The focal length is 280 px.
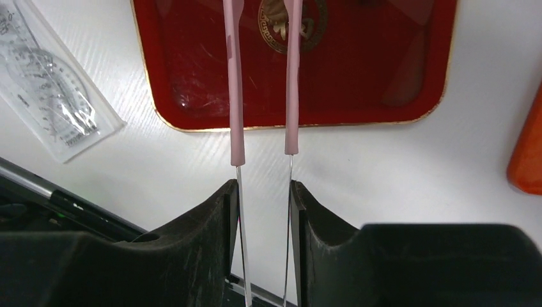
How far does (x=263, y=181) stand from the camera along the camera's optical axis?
0.277 meters

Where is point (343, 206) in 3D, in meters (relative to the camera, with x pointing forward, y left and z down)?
(0.283, -0.069, 0.055)

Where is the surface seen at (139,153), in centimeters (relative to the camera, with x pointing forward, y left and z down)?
(27.1, 13.4, 0.1)

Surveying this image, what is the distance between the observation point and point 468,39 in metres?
0.223

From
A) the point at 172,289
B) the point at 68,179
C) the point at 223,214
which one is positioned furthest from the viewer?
the point at 68,179

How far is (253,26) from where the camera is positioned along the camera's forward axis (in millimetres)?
224

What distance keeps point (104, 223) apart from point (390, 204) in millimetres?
302

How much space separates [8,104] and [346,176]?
0.326 meters

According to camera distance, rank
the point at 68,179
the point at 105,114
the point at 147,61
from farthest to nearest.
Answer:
the point at 68,179, the point at 105,114, the point at 147,61

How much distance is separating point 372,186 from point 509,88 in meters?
0.143

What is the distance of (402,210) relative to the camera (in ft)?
0.926

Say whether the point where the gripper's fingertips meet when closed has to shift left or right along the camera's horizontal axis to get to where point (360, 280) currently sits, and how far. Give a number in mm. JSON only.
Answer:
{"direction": "right", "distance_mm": 17}

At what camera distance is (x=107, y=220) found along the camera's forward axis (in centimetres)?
29.6

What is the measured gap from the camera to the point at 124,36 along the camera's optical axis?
232mm

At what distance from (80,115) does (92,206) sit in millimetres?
102

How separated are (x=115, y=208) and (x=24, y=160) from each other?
9.9 cm

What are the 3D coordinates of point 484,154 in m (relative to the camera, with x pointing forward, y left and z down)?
(0.258, -0.195, 0.002)

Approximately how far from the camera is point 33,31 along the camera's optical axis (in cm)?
23.2

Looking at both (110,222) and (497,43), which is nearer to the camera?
(497,43)

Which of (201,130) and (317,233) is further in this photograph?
(201,130)

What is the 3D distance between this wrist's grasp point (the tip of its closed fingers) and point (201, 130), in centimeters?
11.4

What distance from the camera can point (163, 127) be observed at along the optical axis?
26.1 cm

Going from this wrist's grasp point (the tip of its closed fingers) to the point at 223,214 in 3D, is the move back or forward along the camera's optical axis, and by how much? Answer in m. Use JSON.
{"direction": "back", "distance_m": 0.049}

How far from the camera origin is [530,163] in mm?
256

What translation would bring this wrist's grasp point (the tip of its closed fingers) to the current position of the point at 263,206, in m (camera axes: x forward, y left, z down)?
(0.138, 0.007, 0.037)

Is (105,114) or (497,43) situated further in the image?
(105,114)

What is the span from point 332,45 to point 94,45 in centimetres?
20.3
